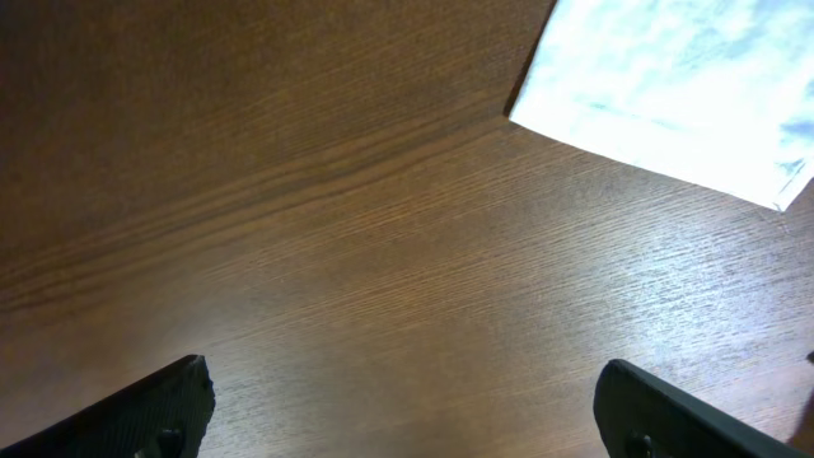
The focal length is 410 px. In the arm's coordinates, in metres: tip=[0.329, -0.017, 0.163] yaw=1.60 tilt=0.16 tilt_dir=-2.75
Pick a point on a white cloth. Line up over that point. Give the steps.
White cloth: at (668, 84)
Where the gripper would land: (420, 206)
Error right in the picture ≈ 0.138 m
Error up in the picture ≈ 0.074 m
Picture right, in the arm's axes = (cos(yaw), sin(yaw)) = (cos(1.60), sin(1.60)) = (-0.029, 1.000)
Picture up, in the arm's axes = (-sin(yaw), cos(yaw)) = (-1.000, -0.029)
Move = error right × picture right + error up × picture up = 0.138 × (-0.029, 1.000) + 0.074 × (-1.000, -0.029) = (-0.078, 0.136) m
New position = tip + move = (0.329, -0.017) + (-0.078, 0.136) = (0.251, 0.119) m
Length of the move = √((-0.078)² + 0.136²) = 0.157 m
Lined up before the move (within 0.02 m)? 0.157 ≥ 0.02, so no
